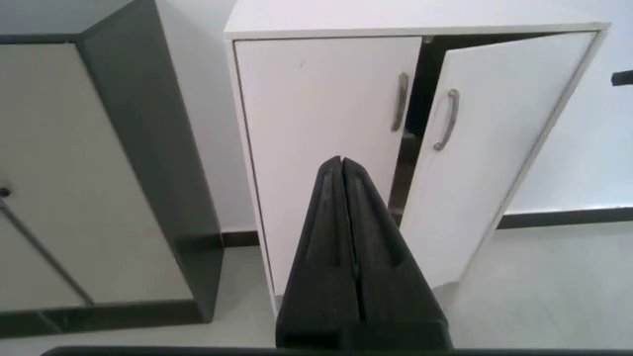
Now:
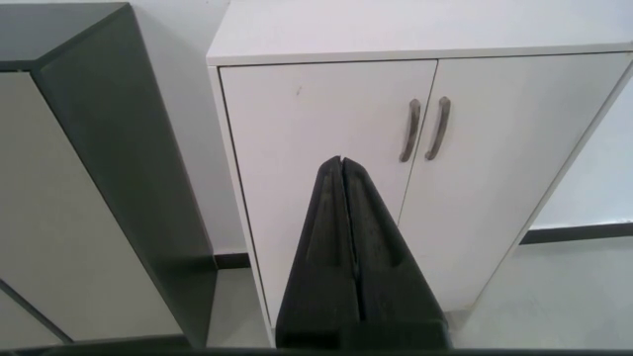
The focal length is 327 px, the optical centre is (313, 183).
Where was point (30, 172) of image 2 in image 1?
[68, 135]
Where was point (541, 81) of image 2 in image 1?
[515, 59]
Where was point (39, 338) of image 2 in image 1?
[63, 299]
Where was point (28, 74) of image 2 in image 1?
[73, 46]
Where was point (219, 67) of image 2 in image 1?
[234, 41]
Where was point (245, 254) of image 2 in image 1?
[253, 232]
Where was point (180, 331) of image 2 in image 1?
[191, 297]
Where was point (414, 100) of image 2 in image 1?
[403, 73]
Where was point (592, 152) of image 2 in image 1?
[580, 139]
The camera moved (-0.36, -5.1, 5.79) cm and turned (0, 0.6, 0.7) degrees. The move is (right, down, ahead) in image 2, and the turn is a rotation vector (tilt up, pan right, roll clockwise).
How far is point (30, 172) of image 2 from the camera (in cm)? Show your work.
Same point in image 1: (68, 135)
Lens distortion: small
With the camera's turn undone = (68, 135) rotated by (0, -0.6, -0.7) degrees = (62, 138)
Parallax in y = 138 − 172 = -34 px
Pixels from centre = 138 − 183 = -45 px
Depth = (focal length × move down − pixels from centre × move ahead) ÷ parallax = (327 × (-5.1) − (-45) × 5.79) ÷ (-34) = (-1667.7 − (-260.55)) ÷ (-34) = -1407.15 ÷ (-34) = 41.4 cm
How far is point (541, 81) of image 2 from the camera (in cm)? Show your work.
Same point in image 1: (515, 59)
Lens distortion: small
With the camera's turn undone = (515, 59) rotated by (0, -0.6, -0.7) degrees = (509, 57)
Parallax in x = 509 − 541 = -32 px
Pixels from centre = 509 − 313 = 196 px
Depth = (focal length × move right − pixels from centre × move ahead) ÷ parallax = (327 × (-0.36) − 196 × 5.79) ÷ (-32) = (-117.72 − 1134.84) ÷ (-32) = -1252.56 ÷ (-32) = 39.1 cm
